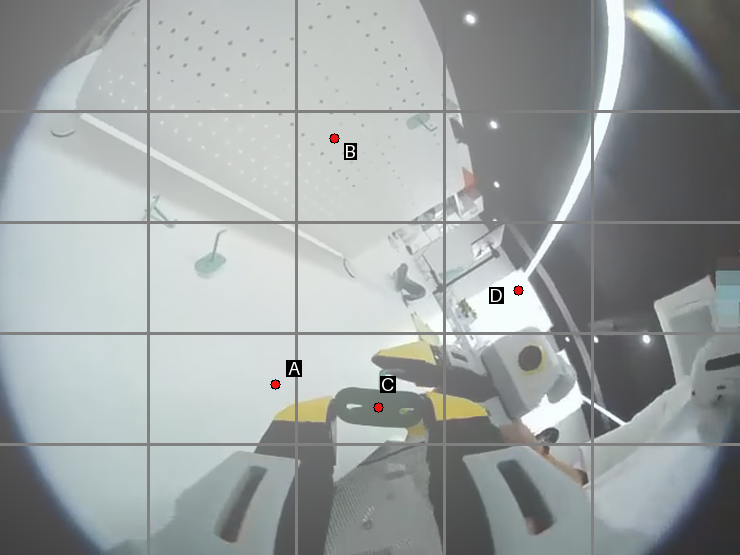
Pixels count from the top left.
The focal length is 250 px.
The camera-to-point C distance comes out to 0.11m.
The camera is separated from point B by 0.32m.
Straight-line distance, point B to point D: 5.73m.
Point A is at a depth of 0.24m.
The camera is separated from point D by 4.95m.
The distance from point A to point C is 0.18m.
